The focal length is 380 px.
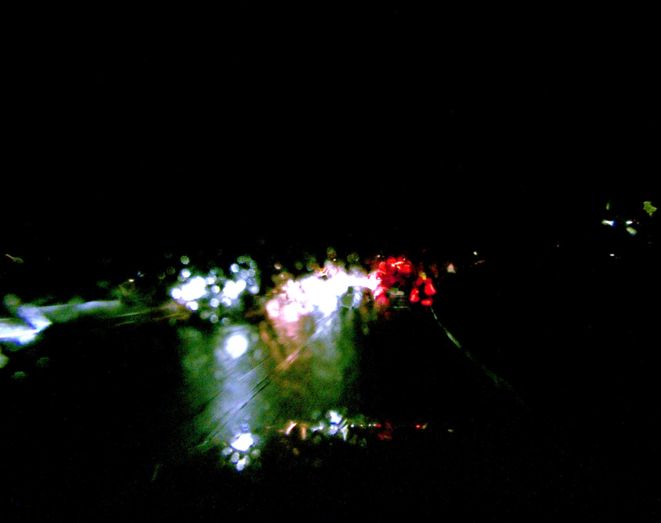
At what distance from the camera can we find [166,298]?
15.1 m

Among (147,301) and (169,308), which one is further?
(169,308)

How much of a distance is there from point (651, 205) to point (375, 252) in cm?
875

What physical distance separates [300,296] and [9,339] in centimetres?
1968

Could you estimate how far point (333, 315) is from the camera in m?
15.1

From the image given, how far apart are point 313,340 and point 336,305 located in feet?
39.1

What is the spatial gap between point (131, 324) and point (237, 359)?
7.19 m

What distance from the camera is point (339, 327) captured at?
37.0 ft

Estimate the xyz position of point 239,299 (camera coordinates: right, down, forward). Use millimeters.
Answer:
(-3430, 1437, 14802)

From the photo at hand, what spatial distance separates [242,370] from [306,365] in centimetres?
109

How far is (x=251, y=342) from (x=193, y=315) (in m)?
6.14

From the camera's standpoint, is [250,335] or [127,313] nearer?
[250,335]

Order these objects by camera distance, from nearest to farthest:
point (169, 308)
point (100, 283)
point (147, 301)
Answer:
point (147, 301), point (169, 308), point (100, 283)

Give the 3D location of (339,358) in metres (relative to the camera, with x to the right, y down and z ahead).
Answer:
(0.18, 1.85, 7.23)

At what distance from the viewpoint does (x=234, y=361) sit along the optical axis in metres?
7.12

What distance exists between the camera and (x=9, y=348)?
238 inches

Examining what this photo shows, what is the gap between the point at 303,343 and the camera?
8804mm

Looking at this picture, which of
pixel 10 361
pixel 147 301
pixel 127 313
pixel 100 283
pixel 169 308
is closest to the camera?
pixel 10 361

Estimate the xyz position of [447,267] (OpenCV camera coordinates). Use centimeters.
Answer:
(1313, 68, 4102)

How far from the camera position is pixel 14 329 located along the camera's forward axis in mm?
6110

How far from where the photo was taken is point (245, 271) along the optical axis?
659 inches

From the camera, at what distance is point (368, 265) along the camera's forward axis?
13953mm
